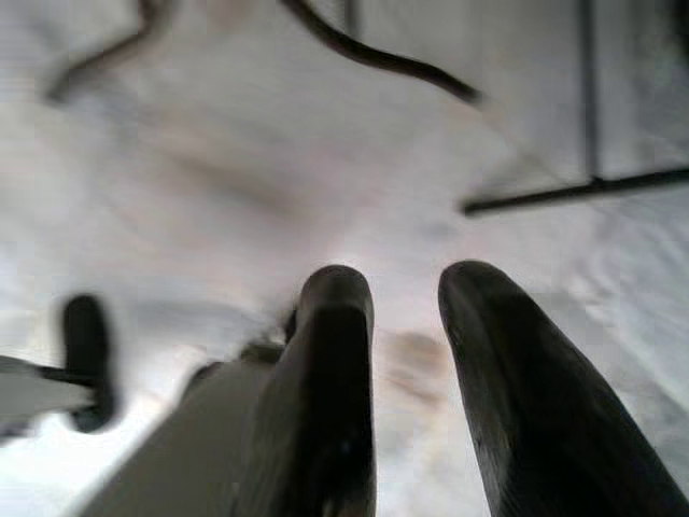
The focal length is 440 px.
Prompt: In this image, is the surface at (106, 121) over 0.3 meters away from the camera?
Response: yes

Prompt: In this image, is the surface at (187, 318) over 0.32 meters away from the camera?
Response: yes

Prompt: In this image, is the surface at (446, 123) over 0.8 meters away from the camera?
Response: no

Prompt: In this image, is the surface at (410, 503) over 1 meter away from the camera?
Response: no

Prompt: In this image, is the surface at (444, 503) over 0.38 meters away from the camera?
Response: yes

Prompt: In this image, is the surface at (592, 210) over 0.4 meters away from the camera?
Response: yes

